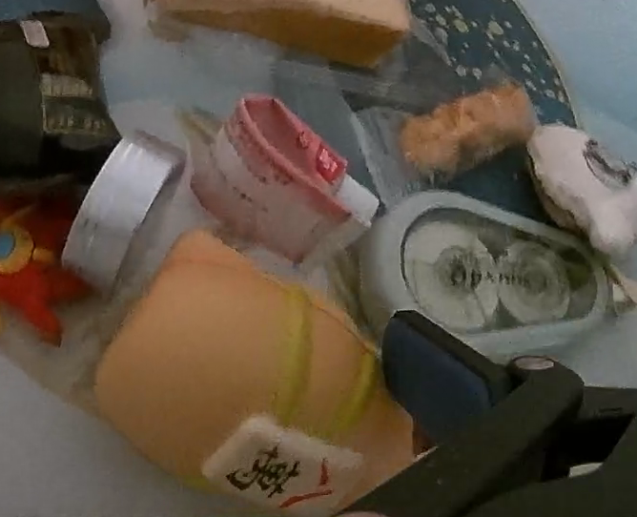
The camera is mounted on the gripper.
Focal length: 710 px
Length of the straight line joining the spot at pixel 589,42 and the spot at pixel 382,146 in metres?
About 0.131 meters.
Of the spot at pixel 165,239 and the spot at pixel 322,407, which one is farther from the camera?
The spot at pixel 165,239.
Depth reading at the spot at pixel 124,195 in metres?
About 0.151 meters.
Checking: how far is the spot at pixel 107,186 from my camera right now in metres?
About 0.150 meters.
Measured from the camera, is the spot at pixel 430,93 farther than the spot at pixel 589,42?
No.
